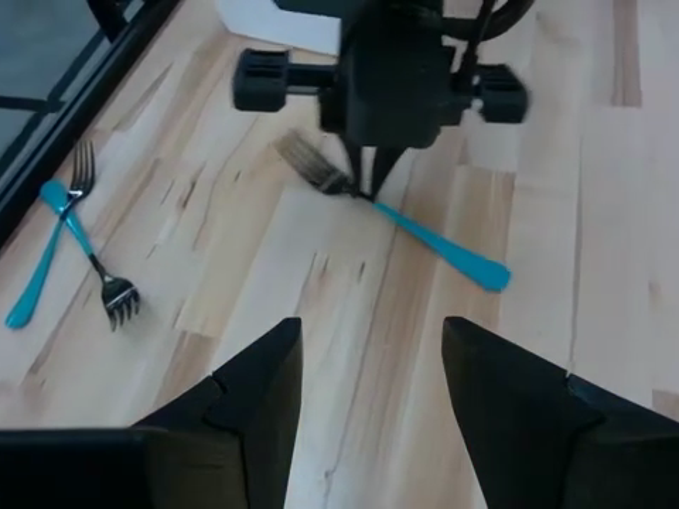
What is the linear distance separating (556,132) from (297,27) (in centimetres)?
26.1

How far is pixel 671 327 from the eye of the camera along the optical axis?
0.277m

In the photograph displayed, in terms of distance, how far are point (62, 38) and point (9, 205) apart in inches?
92.39

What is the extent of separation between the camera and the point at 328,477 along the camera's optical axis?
0.260 metres

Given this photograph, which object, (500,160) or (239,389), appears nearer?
(239,389)

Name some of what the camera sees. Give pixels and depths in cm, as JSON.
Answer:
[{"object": "teal-handled fork", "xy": [442, 248], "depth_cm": 32.6}]

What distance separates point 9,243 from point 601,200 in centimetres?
47.7

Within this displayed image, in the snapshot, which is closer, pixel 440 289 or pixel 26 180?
pixel 440 289

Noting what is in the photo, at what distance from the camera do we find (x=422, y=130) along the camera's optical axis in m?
0.248

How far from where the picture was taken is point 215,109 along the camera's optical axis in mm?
439

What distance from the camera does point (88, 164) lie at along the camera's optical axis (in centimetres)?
42.1

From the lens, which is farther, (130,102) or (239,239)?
(130,102)

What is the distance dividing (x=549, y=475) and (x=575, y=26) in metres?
0.477

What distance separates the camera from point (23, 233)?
0.390 metres

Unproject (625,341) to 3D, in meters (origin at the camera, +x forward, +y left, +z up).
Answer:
(0.277, -0.172, -0.053)

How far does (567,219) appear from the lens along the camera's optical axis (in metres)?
0.325

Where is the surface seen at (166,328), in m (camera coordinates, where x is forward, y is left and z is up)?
(0.324, 0.124, -0.053)

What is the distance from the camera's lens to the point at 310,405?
0.283m
